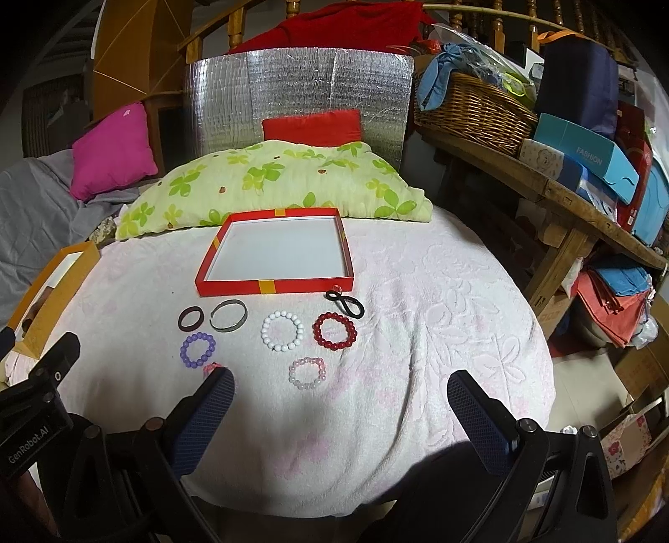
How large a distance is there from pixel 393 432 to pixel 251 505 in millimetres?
186

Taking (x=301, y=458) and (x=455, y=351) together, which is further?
(x=455, y=351)

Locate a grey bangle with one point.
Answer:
(228, 315)

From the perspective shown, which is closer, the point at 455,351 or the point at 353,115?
the point at 455,351

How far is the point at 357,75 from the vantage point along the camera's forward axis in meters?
0.779

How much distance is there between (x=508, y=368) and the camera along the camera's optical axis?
1.089 feet

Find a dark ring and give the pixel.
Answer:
[191, 318]

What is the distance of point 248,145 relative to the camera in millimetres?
988

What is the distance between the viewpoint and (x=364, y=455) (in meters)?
0.250

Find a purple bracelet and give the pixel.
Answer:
(197, 349)

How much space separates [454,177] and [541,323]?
30.09 inches

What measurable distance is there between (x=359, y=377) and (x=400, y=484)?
15.1cm

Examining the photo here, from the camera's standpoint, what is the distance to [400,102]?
33.46 inches

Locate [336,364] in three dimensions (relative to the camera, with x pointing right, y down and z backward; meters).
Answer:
(-0.003, 0.089, -0.324)

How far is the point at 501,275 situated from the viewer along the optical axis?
20.34 inches

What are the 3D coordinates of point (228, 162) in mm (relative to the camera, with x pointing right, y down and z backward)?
(-309, -370, -603)

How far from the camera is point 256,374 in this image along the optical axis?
305 mm

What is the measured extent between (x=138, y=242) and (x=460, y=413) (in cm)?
77.5

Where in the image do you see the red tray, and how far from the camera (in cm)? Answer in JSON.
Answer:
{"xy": [276, 287], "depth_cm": 40.1}

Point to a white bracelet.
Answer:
(282, 331)

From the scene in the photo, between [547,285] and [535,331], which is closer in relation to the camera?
[535,331]

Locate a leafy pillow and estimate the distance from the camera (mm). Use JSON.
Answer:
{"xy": [272, 187], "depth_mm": 575}

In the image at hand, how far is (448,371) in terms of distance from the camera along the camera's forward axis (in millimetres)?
325
